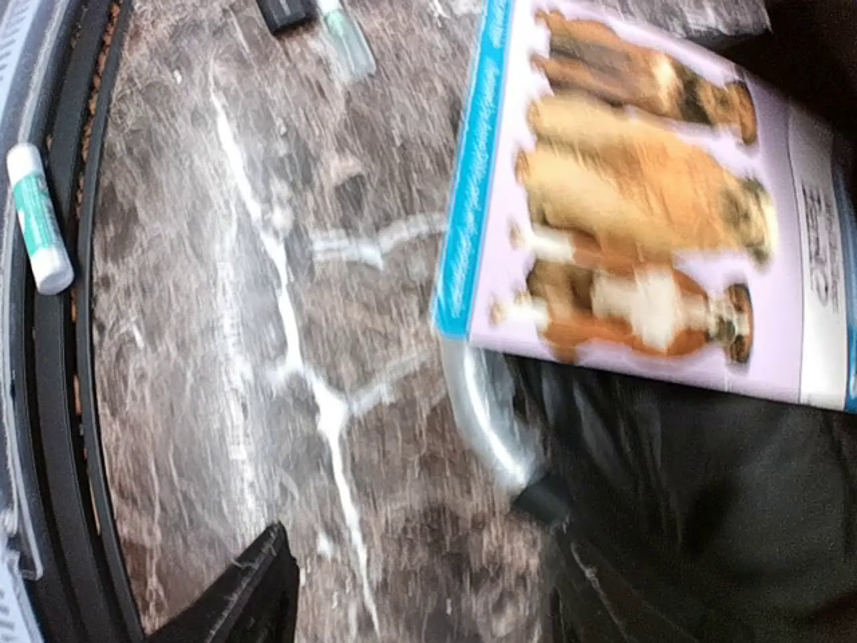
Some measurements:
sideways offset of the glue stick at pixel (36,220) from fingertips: 18.1 centimetres left
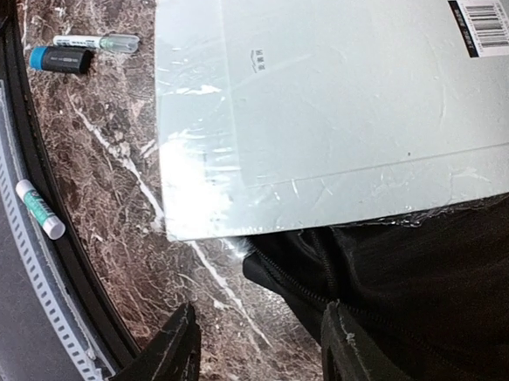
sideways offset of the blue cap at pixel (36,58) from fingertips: 24.5 centimetres left
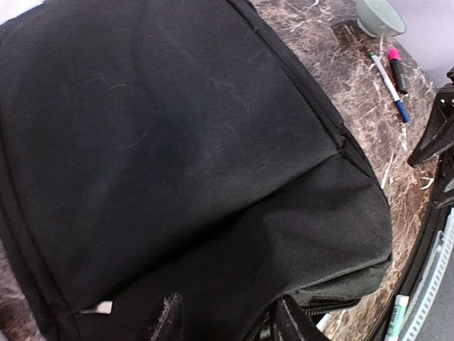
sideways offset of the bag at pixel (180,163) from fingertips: 3.2 centimetres left
